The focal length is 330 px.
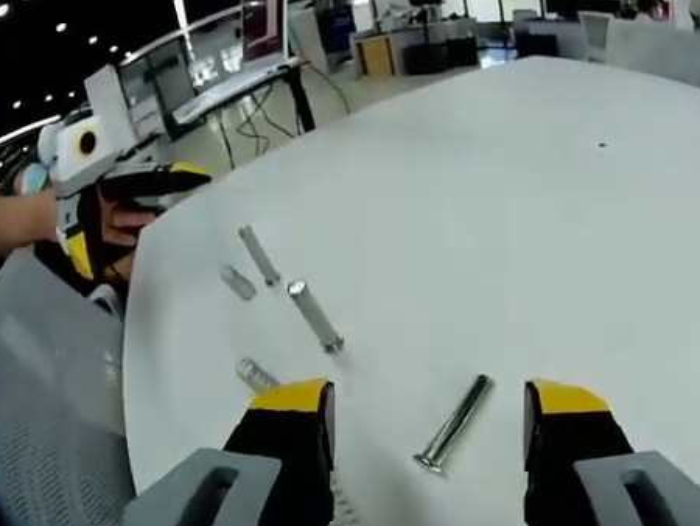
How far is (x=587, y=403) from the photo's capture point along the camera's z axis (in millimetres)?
71

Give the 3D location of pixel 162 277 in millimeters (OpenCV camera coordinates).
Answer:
(-245, 22, 378)

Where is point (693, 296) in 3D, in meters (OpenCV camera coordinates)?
(0.229, 0.029, 0.132)

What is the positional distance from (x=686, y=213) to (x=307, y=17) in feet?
18.86

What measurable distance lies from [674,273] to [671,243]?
37 mm

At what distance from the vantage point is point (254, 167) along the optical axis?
58.0cm

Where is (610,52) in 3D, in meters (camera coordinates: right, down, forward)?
(0.744, -0.640, 0.599)

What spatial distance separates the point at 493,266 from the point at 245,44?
877 millimetres

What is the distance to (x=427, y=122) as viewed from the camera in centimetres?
50.4

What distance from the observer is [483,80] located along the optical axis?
0.66 m

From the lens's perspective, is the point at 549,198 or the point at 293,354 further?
the point at 549,198

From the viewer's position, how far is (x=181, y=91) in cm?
425.2

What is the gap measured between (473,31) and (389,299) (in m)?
5.59

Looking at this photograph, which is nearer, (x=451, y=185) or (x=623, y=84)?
(x=451, y=185)

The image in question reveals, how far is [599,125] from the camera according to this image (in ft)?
1.14

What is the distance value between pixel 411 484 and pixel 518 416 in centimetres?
6.6

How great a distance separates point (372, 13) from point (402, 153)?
591.2 cm

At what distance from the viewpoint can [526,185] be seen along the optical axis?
0.943 feet

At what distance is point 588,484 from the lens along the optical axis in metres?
0.04

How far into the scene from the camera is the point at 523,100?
489 mm

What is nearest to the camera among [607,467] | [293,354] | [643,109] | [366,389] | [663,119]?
[607,467]

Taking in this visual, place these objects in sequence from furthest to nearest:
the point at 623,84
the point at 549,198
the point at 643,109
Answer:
the point at 623,84
the point at 643,109
the point at 549,198
